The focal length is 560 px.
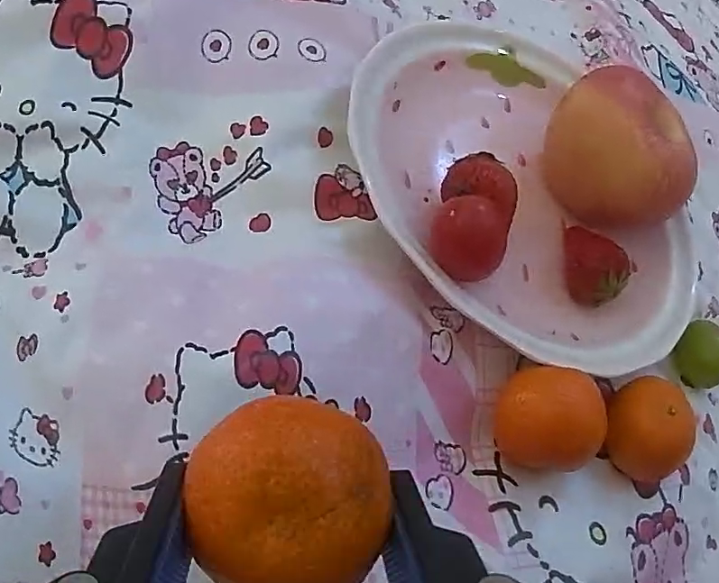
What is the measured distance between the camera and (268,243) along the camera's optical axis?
0.700 feet

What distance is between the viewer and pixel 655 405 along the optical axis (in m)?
0.201

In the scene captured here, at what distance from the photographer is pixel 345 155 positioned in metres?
0.236

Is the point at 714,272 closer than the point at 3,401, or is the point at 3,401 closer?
the point at 3,401

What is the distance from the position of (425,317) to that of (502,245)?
4.1cm

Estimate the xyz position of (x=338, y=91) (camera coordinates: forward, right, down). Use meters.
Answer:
(0.246, -0.008, -0.093)

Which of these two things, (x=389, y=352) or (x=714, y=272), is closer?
(x=389, y=352)

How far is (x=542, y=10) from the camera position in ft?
1.087

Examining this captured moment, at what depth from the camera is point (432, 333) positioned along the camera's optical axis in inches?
8.21

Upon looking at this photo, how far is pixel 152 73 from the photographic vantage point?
8.78 inches

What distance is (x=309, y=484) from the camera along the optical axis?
9.2 cm

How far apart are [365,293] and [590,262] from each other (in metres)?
0.110

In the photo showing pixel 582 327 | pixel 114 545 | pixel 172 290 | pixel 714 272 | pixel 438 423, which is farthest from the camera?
pixel 714 272

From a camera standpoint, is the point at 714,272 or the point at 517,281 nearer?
the point at 517,281

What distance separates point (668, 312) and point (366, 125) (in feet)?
0.553

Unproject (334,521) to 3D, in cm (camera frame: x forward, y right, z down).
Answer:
(9.1, -0.4, 4.0)

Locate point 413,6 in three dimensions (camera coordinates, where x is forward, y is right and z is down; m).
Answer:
(0.294, 0.036, -0.166)

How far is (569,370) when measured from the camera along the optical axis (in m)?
0.199

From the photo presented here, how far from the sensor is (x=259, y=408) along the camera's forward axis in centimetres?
10.5

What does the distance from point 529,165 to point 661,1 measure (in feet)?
0.964

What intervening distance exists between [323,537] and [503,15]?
326mm

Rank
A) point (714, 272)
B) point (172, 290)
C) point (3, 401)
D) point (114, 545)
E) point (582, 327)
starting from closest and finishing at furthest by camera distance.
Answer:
point (114, 545)
point (3, 401)
point (172, 290)
point (582, 327)
point (714, 272)

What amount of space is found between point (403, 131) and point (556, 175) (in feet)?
0.256
